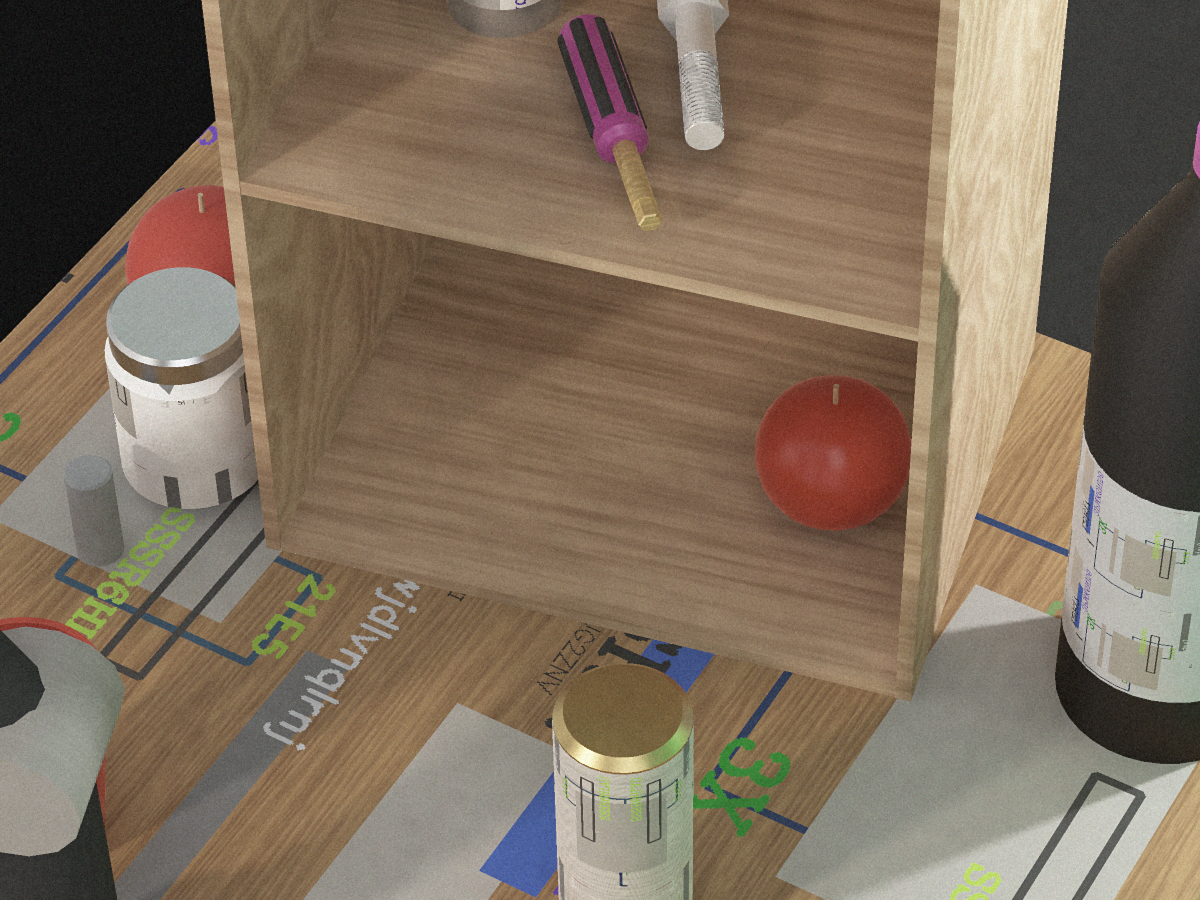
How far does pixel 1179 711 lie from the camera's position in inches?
61.21

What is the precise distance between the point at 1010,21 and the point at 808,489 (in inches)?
10.16

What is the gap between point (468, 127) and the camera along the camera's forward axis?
5.010 feet

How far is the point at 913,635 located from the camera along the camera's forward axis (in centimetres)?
157.3

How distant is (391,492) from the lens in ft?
5.51

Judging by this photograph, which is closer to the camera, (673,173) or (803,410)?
(673,173)

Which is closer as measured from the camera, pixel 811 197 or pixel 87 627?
pixel 811 197

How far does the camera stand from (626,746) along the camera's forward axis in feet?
4.66

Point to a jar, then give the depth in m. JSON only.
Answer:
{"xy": [180, 388], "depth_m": 1.627}

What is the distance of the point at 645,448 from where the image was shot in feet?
5.57

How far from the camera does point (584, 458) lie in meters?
1.69

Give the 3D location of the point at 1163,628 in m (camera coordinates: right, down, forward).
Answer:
(0.224, 0.071, 1.518)

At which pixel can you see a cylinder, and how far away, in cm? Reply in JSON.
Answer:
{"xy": [94, 510], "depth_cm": 163.5}

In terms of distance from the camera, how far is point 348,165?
151.3 centimetres

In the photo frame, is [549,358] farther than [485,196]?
Yes

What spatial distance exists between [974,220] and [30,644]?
0.40 meters

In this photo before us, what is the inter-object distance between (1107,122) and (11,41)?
91.2cm

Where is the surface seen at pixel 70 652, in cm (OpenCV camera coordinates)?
(-18.9, 7.2, 136.4)
